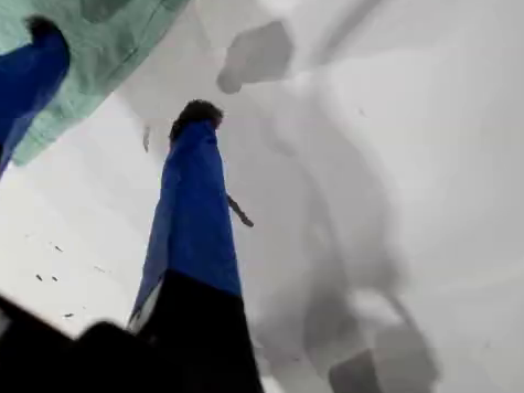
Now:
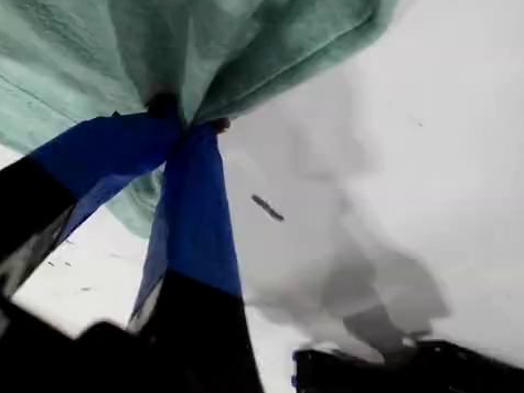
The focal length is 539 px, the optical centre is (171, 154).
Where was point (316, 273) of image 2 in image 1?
[298, 303]
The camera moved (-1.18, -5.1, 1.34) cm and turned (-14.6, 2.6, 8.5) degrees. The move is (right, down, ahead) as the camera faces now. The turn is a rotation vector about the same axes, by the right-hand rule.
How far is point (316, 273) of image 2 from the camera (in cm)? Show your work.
In image 1: (298, 303)
Lens distortion: small
With the camera's turn undone = (298, 303) rotated by (14.6, -2.6, -8.5) degrees = (279, 144)
Disparity in y = 144 - 273 = -129 px
Pixels from centre = 144 - 154 = -10 px
Depth = (focal length * move down - pixels from centre * move ahead) / disparity = (539 * (-5.1) - (-10) * 1.34) / (-129) = (-2748.9 - (-13.4)) / (-129) = -2735.5 / (-129) = 21.2 cm
